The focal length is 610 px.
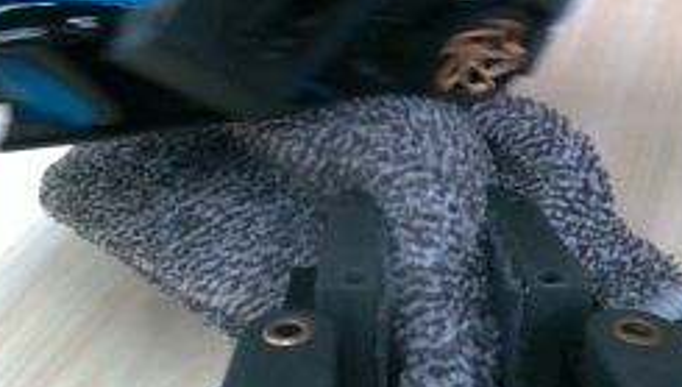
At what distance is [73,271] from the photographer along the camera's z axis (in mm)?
164

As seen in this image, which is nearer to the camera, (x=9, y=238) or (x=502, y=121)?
(x=502, y=121)

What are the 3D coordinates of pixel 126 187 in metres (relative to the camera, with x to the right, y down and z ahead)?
(-0.035, -0.001, 0.100)

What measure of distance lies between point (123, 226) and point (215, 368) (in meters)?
0.063

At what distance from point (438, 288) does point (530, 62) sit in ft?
0.164

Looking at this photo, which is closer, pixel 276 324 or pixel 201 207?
pixel 276 324

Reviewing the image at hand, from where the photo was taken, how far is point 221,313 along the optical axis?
0.092 m

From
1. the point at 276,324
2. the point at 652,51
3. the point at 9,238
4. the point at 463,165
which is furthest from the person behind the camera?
the point at 652,51

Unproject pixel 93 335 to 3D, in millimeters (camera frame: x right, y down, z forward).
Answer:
(-62, 36, 154)

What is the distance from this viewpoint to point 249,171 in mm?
101

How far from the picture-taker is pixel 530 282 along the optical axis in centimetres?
7.2

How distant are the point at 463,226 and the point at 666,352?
3.4cm

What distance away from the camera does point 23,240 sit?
0.169 meters

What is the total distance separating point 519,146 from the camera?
0.324 ft

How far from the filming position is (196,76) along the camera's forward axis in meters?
0.081

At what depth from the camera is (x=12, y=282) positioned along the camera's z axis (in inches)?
6.40

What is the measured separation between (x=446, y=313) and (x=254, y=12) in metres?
0.048

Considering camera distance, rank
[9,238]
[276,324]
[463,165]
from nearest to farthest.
1. [276,324]
2. [463,165]
3. [9,238]

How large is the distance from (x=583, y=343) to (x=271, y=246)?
4.6 centimetres

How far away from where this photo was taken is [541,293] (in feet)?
0.236

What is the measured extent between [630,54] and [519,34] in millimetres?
127

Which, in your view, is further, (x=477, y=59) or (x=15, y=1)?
(x=477, y=59)

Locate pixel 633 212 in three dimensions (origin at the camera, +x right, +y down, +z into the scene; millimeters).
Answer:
(86, 6, 172)
